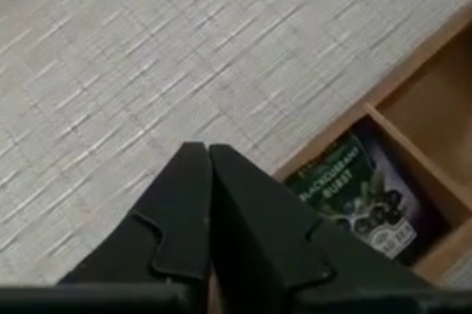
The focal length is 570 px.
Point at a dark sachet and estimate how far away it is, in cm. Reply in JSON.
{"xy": [352, 194], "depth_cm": 26.3}
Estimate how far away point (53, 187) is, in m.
0.34
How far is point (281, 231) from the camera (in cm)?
7.1
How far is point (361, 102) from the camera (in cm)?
28.1
